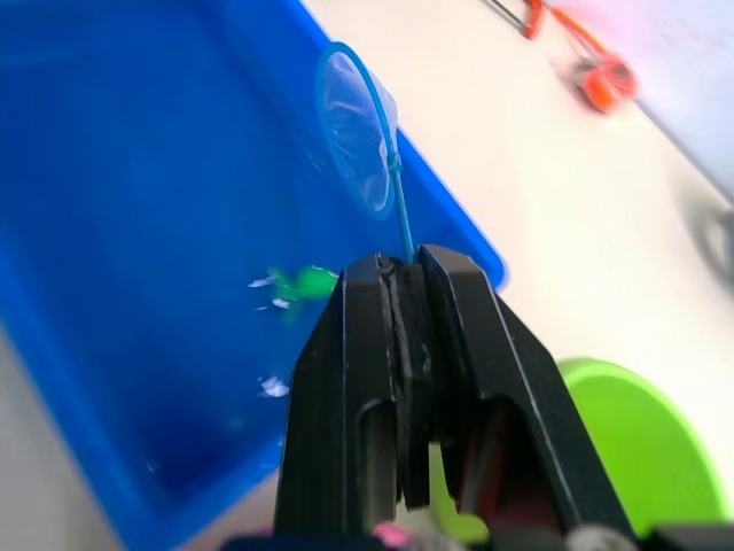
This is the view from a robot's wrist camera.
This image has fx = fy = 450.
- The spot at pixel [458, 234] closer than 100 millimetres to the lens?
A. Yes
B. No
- B
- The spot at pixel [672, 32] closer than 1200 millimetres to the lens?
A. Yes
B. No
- A
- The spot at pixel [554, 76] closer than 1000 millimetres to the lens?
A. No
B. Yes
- B
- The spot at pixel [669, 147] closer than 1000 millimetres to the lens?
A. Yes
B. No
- A
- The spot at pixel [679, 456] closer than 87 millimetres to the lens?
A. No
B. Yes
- A
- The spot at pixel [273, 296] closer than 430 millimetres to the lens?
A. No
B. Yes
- B
